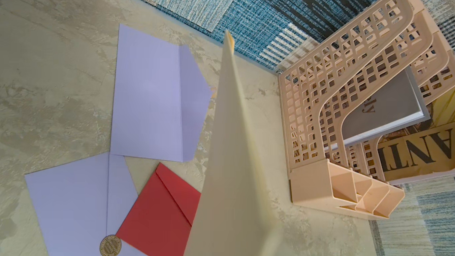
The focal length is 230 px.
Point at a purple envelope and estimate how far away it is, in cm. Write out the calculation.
Position in the image: (162, 91)
Opposite edges: (115, 89), (210, 98)
Apparent size = √((210 - 115)² + (98 - 89)²) = 95 px
True size ≈ 15.0 cm
Depth = focal length × true size / apparent size = 230 × 15.0 / 95 = 36.3 cm
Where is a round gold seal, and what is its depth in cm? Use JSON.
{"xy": [111, 244], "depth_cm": 27.4}
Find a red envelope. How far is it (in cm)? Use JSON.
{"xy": [156, 227], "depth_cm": 30.8}
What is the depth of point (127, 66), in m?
0.362
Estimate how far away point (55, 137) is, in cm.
27.8
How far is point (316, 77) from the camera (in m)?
0.492
